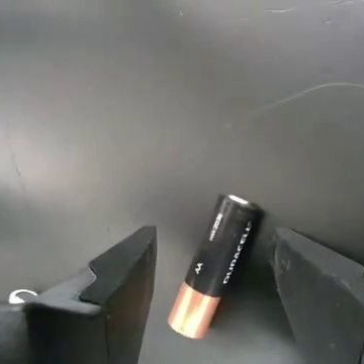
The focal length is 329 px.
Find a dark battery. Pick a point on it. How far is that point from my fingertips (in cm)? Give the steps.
Where the fingertips would meet: at (216, 242), depth ≈ 11.0 cm
Dark battery: at (221, 265), depth ≈ 11.0 cm
Ahead = object depth - fingertip depth = 11.0 - 11.0 = 0.0 cm
Right of the fingertips ≈ 0.2 cm
Down from the fingertips ≈ 0.8 cm
Distance = sqrt(ahead^2 + right^2 + down^2) = sqrt(0.0^2 + 0.2^2 + 0.8^2) = 0.8 cm
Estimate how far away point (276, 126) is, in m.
0.118
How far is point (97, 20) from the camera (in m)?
0.165
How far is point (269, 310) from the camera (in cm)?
10.8
